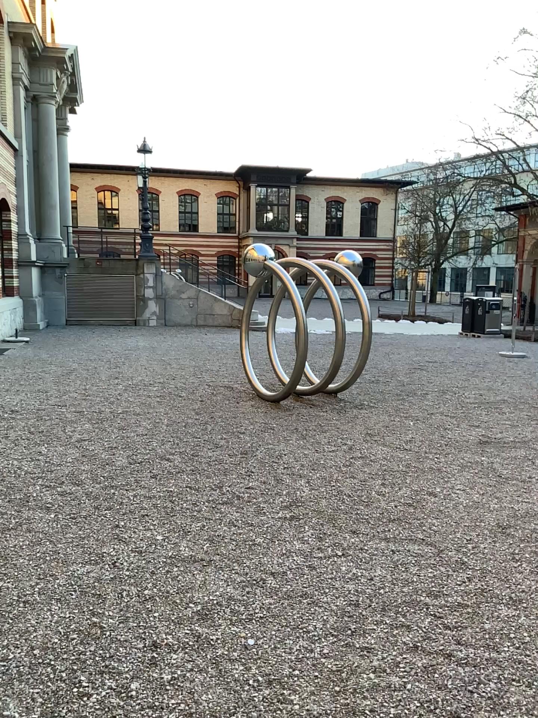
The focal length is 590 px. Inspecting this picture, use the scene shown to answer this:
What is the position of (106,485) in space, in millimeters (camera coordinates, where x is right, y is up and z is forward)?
(-1243, -1032, 4570)

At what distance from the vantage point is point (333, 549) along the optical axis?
3.66 m

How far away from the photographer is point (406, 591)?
3.18 m

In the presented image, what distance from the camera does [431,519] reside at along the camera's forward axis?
416 cm

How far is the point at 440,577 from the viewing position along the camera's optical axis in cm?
334

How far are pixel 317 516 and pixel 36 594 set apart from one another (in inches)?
74.7

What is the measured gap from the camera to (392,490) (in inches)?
183

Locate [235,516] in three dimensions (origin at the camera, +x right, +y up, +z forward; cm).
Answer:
(-23, -114, 412)

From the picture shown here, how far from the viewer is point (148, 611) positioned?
2914 millimetres

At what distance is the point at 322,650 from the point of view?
266 centimetres

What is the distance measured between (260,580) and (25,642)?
1.20 meters

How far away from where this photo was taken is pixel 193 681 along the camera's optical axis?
243 centimetres

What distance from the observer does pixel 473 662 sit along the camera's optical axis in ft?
8.50

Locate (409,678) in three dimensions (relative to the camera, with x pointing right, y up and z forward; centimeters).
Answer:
(59, -137, 247)

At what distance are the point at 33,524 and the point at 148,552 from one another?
901 mm
